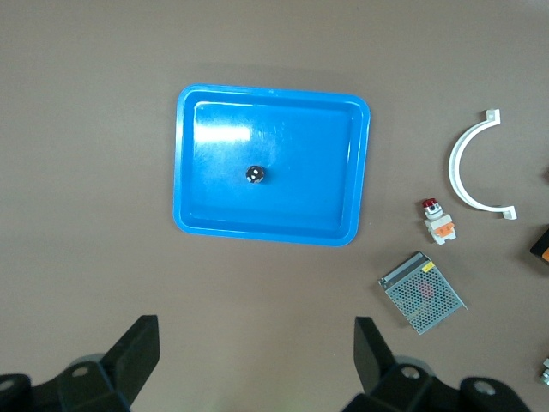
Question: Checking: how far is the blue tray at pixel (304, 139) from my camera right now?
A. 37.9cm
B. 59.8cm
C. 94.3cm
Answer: B

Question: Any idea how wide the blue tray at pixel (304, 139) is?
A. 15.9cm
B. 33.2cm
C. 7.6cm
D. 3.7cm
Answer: B

